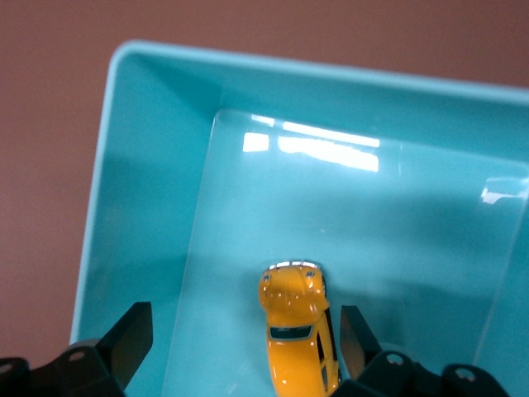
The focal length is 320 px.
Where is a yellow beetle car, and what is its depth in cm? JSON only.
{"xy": [300, 338], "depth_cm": 21.1}
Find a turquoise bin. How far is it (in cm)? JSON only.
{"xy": [241, 163], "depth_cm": 25.5}
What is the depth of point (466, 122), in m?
0.151
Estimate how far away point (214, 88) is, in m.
0.195
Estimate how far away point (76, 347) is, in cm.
11.0
